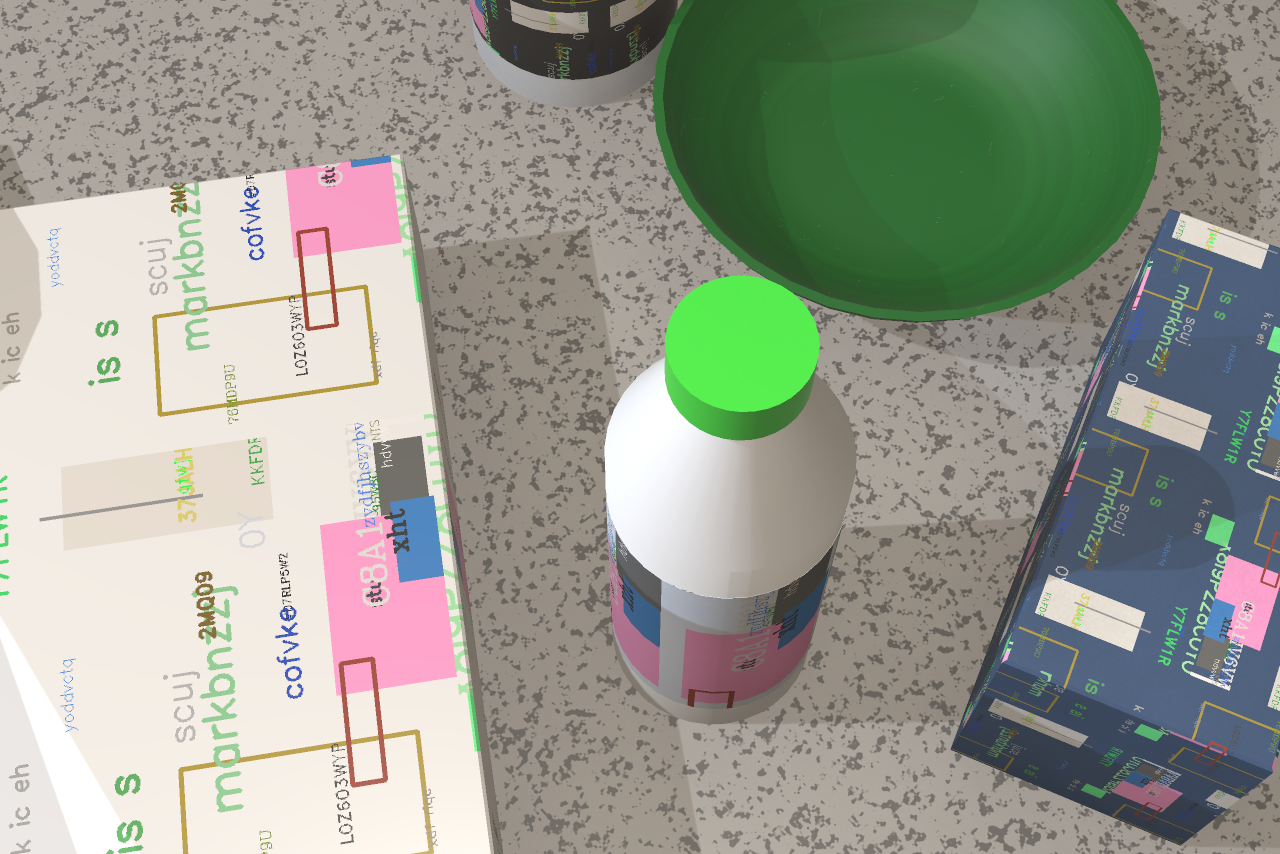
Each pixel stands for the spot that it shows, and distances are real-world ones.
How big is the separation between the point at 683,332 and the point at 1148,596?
146 millimetres

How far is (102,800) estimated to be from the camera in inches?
16.88

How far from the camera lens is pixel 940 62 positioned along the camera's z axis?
0.581 m

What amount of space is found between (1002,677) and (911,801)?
0.234 feet

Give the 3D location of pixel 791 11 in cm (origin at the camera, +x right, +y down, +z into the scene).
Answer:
(4.9, -13.3, 57.6)

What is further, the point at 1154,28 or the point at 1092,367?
the point at 1154,28

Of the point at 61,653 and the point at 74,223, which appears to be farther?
the point at 74,223

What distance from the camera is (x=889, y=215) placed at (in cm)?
55.6

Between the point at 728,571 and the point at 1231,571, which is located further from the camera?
the point at 1231,571

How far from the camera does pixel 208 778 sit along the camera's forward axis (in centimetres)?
43.1

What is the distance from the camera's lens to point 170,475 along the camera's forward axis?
465mm

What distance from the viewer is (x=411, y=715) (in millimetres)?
438

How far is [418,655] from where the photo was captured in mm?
444

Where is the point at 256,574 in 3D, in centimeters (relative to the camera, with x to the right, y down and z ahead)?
(-9.7, 3.7, 45.3)

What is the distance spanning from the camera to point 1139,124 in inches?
21.16

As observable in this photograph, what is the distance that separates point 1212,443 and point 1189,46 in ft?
0.657

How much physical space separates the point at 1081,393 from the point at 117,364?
27.7 cm
